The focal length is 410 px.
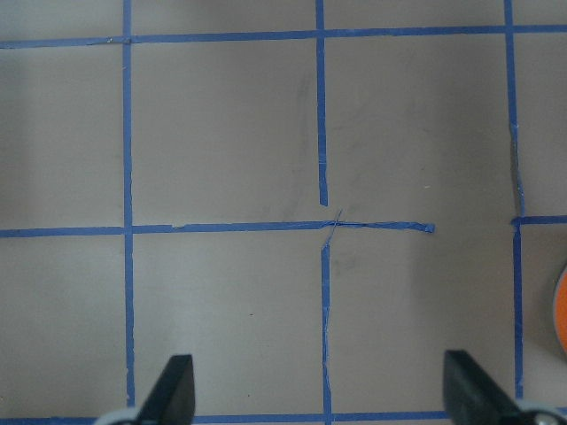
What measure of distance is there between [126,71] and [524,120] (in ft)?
1.64

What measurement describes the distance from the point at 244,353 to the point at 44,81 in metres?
0.42

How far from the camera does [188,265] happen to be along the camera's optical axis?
51.1 centimetres

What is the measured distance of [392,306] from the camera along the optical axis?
508 millimetres

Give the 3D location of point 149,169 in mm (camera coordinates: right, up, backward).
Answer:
(-168, 55, -512)

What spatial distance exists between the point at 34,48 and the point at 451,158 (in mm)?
540

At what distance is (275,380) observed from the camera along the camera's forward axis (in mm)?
508

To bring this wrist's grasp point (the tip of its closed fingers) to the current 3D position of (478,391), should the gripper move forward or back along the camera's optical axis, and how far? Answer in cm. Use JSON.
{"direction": "back", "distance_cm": 4.2}

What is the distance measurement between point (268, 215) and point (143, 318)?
0.659ft

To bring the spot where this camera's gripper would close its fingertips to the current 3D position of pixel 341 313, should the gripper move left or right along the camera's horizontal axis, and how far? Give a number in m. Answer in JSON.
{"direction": "right", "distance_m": 0.058}

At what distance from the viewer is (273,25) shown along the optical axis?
51.2 cm

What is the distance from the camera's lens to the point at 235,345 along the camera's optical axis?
20.05 inches

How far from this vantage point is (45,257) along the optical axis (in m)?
0.51

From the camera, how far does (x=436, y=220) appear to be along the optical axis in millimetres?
508

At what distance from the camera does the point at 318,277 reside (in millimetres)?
509

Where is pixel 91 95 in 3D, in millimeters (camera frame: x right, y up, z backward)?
(-241, 149, -513)

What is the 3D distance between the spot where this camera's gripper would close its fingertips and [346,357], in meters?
0.37

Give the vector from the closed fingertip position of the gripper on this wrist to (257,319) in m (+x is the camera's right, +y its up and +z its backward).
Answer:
(-0.046, -0.073, -0.349)

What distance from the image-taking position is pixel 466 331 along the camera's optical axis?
1.663 feet

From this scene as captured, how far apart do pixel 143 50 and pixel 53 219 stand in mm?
240

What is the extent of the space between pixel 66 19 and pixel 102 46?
0.06m

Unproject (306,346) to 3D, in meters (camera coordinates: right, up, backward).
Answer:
(0.026, -0.164, -0.509)
